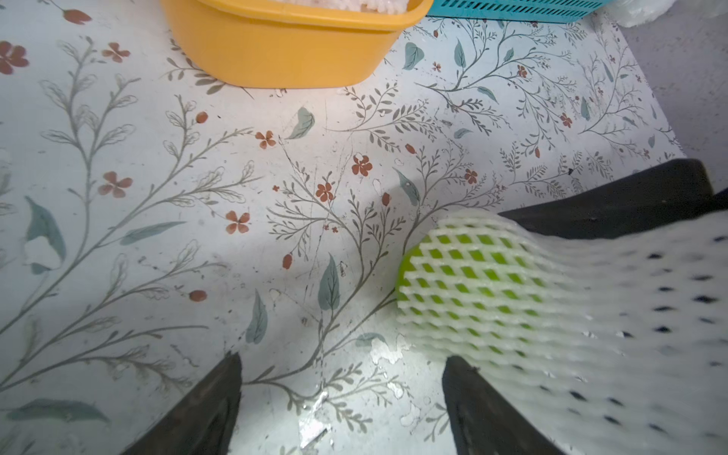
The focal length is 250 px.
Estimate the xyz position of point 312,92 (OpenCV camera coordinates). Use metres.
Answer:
(-0.024, -0.089, 0.182)

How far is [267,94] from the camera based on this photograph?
17.0cm

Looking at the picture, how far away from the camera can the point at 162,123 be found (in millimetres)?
145

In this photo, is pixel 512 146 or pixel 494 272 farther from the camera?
pixel 512 146

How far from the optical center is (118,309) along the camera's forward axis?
12.1 cm

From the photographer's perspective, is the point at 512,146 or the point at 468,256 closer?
the point at 468,256

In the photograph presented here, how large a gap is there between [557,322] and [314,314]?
11.7 centimetres

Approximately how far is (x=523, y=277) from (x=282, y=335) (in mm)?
123

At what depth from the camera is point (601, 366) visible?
9.9cm

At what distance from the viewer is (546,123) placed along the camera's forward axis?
267mm

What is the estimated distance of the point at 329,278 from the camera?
157 mm

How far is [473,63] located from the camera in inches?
9.78

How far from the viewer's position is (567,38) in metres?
0.320

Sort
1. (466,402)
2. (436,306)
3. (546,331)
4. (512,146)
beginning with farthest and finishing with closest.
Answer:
(512,146), (436,306), (546,331), (466,402)

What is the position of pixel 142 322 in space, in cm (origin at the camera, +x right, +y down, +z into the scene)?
(-9.8, 4.4, 12.3)

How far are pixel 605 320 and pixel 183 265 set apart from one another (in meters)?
0.192

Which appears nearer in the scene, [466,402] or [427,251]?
[466,402]

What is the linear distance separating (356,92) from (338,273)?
12.9 centimetres

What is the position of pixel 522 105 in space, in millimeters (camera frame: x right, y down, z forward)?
(181, -115, 260)

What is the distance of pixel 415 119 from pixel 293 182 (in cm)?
11.5

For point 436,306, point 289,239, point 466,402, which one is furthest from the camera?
point 289,239

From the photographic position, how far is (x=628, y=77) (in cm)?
35.4

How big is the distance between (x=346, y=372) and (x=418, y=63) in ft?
0.768
